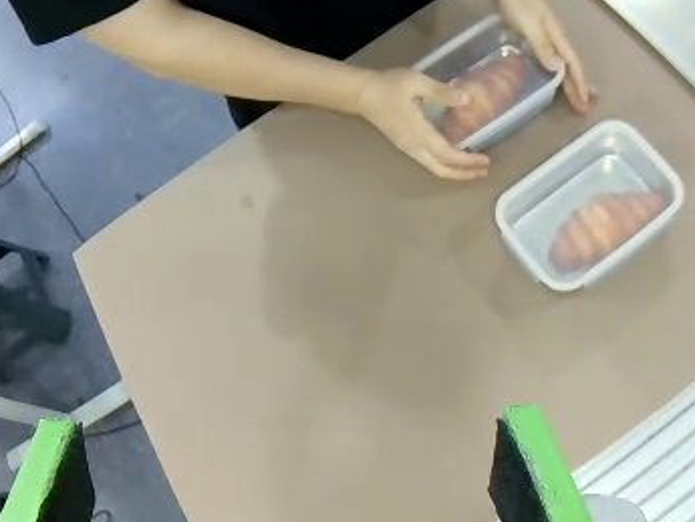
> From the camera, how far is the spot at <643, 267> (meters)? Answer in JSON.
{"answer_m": 0.778}
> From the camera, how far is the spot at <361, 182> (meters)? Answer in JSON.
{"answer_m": 0.901}
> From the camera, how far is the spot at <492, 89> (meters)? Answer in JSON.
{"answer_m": 0.850}
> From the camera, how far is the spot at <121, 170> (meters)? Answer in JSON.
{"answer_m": 2.129}
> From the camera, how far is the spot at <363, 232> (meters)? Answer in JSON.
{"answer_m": 0.879}
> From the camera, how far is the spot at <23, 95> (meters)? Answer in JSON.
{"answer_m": 2.374}
